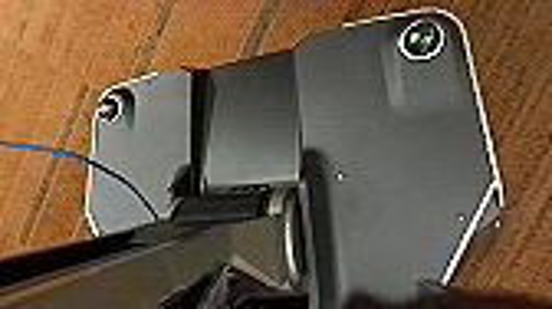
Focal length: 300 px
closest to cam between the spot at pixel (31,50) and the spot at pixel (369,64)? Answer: the spot at pixel (369,64)
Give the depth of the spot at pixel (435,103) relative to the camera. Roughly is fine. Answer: about 38 cm
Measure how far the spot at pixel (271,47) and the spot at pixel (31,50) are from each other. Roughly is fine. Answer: about 97 cm
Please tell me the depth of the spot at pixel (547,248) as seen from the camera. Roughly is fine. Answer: about 54 cm
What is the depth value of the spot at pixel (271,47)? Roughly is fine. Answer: about 76 cm
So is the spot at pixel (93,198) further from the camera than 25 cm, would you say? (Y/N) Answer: Y
